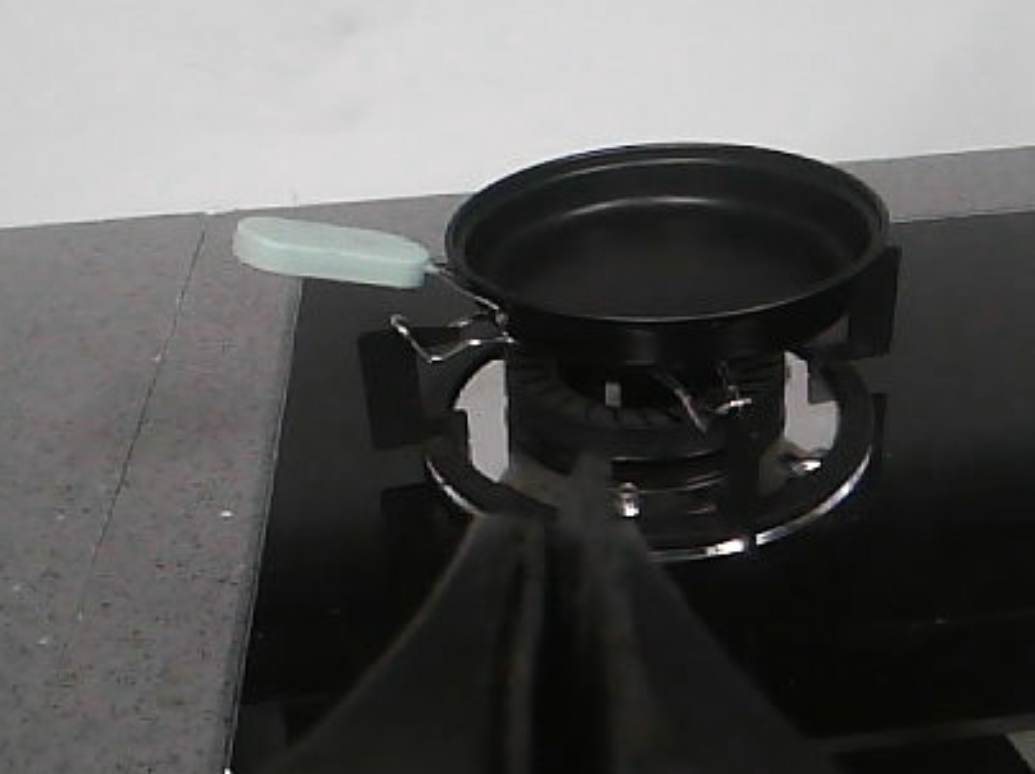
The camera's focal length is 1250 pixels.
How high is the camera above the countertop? 28.6 cm
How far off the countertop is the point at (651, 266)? 6.1 cm
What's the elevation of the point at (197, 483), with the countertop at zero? 0.0 cm
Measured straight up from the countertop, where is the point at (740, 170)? 8.4 cm
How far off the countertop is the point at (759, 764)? 22.6 cm
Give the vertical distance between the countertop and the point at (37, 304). 0.0 cm
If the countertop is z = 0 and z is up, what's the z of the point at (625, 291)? 6.0 cm
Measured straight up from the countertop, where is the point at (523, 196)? 8.3 cm
